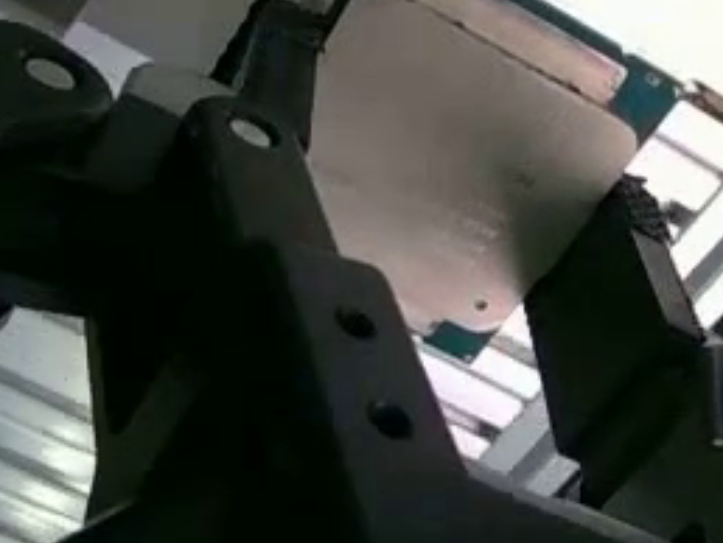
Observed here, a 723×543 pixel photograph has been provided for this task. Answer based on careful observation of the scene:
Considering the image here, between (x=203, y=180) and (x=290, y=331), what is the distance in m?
0.025

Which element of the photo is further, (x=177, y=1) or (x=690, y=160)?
(x=690, y=160)

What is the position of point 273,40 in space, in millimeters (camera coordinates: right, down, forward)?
(-11, -28, 135)

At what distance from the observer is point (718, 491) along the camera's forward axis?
101 mm

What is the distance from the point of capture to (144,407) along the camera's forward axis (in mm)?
101

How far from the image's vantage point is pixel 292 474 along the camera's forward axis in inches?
3.03

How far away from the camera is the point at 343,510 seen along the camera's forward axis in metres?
0.071

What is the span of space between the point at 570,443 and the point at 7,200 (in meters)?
0.073

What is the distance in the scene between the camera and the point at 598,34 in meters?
0.142

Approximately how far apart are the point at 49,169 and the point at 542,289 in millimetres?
79

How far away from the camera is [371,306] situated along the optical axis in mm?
91

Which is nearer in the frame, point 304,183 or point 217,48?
point 304,183

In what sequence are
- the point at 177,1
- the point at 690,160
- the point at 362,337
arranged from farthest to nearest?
the point at 690,160, the point at 177,1, the point at 362,337

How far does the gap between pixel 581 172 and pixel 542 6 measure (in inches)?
0.91

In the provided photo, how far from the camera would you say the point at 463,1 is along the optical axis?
13.7 centimetres

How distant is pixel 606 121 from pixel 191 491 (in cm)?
8.6

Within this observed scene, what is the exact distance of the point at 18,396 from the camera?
1.433ft

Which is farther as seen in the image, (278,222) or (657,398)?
(657,398)

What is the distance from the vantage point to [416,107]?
0.471 ft

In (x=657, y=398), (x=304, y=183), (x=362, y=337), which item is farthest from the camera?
(x=657, y=398)

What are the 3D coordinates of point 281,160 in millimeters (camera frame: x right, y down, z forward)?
(-8, -11, 108)

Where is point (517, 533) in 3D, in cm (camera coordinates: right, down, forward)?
(1.2, 2.0, 8.7)

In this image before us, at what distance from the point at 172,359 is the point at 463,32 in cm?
6.2
